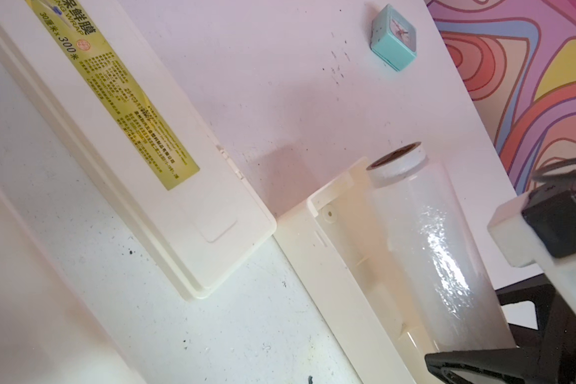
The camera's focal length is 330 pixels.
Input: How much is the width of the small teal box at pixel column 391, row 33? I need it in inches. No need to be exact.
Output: Approx. 3 inches.
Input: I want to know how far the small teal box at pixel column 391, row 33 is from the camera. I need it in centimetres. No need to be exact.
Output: Approx. 44 centimetres.
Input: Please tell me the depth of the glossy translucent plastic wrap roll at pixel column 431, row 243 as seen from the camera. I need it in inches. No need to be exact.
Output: Approx. 9 inches.
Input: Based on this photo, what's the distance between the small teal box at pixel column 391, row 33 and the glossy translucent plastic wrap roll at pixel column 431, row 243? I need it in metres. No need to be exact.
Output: Approx. 0.32 metres.
